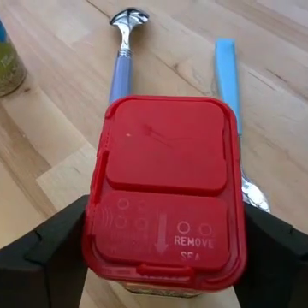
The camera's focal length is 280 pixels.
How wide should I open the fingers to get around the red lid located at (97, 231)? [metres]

approximately 0.046 m

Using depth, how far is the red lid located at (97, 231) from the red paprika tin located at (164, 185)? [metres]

approximately 0.024 m

